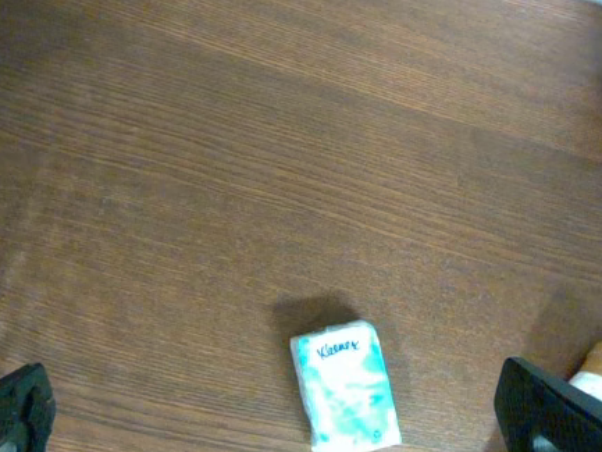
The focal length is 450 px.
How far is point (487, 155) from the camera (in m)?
0.352
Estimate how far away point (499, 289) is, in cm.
33.1
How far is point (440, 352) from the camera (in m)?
0.316
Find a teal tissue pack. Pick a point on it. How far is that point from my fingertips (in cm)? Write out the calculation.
Where the fingertips would meet: pixel (274, 386), depth ≈ 9.5 cm
Teal tissue pack: pixel (337, 352), depth ≈ 28.0 cm
Forward = object depth - fingertip depth = 28.0 - 9.5 = 18.5 cm
Right of the fingertips ≈ 3.7 cm
Down from the fingertips ≈ 4.4 cm
Total distance = √(forward² + right² + down²) = √(18.5² + 3.7² + 4.4²) = 19.4 cm
